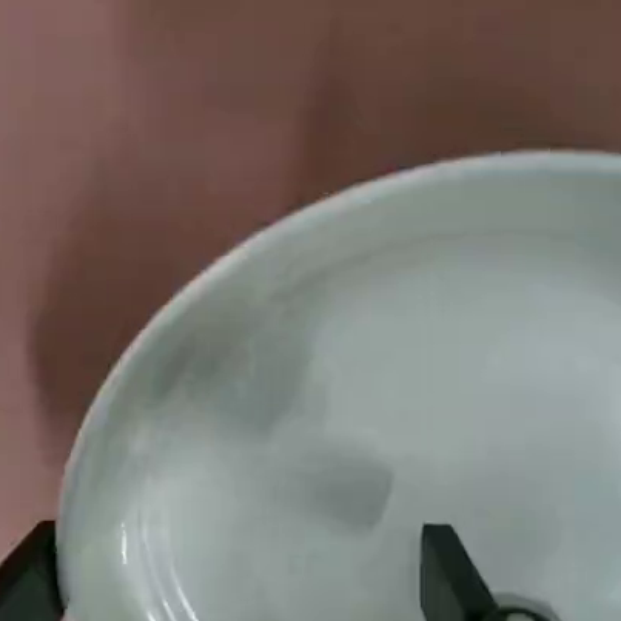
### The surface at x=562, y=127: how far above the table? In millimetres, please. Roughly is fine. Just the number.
0

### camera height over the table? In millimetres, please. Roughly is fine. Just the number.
131

